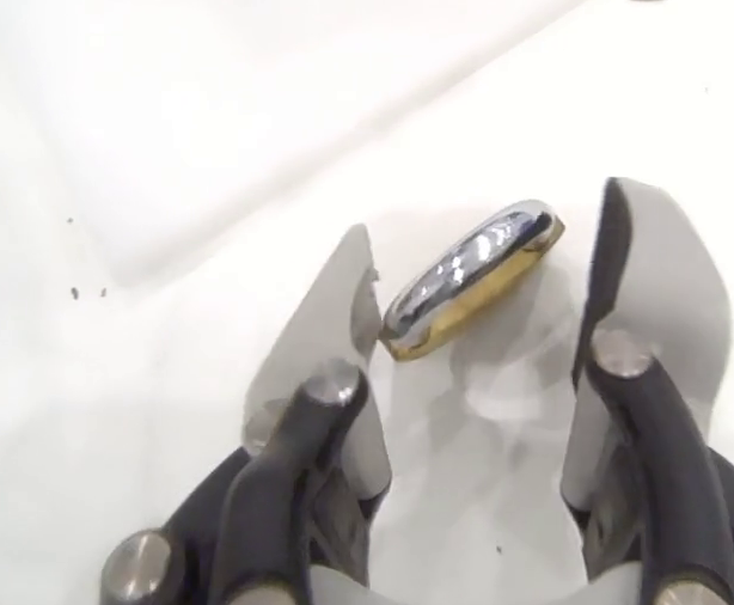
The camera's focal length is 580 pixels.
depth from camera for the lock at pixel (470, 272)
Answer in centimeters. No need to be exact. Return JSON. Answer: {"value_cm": 11}
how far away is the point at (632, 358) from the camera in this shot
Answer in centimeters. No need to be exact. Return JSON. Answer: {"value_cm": 7}
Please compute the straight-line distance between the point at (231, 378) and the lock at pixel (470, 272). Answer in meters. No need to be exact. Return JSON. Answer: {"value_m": 0.08}
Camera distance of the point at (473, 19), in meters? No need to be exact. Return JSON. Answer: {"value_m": 0.15}
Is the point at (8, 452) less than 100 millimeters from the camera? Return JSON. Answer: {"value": false}
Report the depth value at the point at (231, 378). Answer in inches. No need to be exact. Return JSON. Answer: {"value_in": 6}
